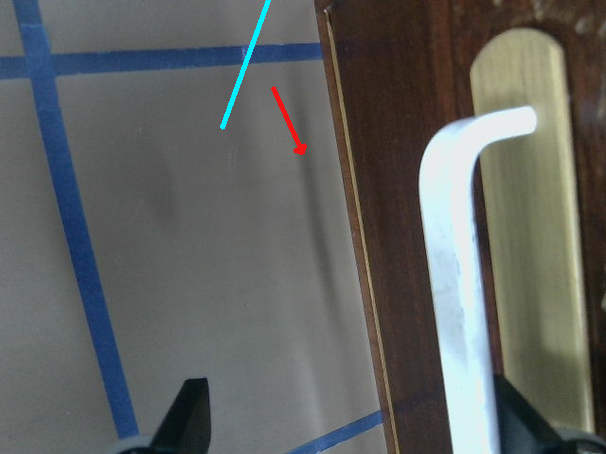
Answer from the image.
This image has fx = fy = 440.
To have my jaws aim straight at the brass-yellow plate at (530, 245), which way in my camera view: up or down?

up

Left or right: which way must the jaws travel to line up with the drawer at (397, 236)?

right

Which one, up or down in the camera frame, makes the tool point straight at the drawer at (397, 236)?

up

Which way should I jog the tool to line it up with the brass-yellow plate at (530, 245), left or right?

right

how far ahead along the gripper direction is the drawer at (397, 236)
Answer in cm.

8.2 centimetres

